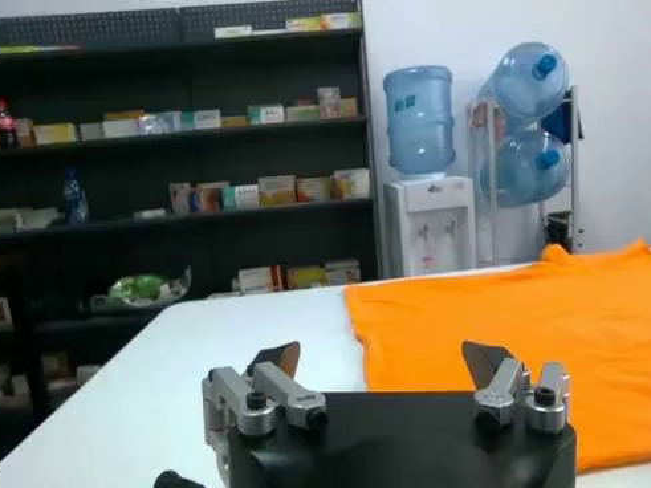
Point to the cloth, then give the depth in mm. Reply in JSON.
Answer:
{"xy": [586, 345], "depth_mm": 405}

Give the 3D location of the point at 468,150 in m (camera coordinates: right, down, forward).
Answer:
(0.633, -0.411, 1.887)

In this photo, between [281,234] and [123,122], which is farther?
[281,234]

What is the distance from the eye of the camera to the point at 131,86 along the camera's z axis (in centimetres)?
186.4

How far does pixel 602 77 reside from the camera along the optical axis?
1.888m

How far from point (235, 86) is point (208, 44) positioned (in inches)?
9.35

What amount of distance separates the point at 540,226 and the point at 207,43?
1.619 m

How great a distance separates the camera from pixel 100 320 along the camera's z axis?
1761mm

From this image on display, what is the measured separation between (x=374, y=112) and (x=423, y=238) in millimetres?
629

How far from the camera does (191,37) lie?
1.812 meters

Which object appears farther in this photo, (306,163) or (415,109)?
(306,163)

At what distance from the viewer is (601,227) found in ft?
6.603

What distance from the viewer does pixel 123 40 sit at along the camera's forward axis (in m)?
1.839

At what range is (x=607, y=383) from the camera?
337 millimetres

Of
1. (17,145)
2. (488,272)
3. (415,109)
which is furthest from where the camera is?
(17,145)

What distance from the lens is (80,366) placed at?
1942 mm

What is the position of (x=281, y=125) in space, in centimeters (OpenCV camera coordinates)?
(-16.3, -45.3, 170.0)

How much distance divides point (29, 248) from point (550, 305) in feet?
6.830
